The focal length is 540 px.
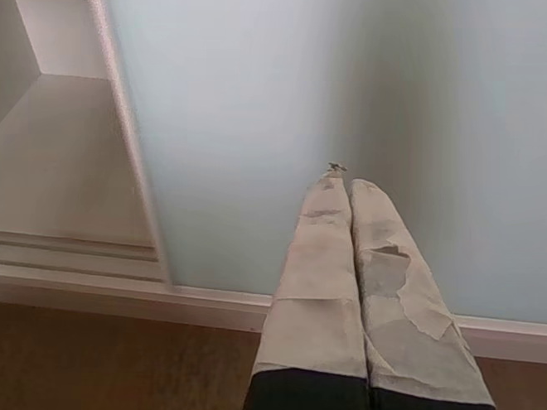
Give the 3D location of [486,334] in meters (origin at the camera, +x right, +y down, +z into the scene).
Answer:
(0.318, 0.194, 0.783)

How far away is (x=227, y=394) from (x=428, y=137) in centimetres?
48.9

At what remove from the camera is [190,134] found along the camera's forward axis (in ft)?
2.019

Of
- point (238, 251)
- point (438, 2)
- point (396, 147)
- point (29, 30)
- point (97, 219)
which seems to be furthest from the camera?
point (29, 30)

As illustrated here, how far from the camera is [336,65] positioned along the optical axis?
52.1cm

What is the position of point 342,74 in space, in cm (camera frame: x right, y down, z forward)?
(6.7, -12.6, 52.6)

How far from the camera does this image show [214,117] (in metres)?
0.592

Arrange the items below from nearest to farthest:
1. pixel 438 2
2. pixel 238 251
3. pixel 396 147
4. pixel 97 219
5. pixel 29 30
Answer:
pixel 438 2, pixel 396 147, pixel 238 251, pixel 97 219, pixel 29 30

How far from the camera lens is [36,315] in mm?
900

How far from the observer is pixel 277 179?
64.4 cm

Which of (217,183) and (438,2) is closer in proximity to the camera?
(438,2)

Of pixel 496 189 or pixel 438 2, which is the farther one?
pixel 496 189

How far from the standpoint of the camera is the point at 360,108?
550mm

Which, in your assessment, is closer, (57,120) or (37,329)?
(37,329)

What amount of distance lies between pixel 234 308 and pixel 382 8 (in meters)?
0.520

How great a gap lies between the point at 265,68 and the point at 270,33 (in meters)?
0.038

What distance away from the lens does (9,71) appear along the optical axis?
1132 mm

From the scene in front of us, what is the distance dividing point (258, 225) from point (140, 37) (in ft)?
0.924

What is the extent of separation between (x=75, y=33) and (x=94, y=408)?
2.592ft

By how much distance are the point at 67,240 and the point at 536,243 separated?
726 millimetres

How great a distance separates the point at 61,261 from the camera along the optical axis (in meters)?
0.893

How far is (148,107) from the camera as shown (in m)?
0.596

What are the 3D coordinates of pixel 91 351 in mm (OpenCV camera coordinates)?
(-288, 233, 853)
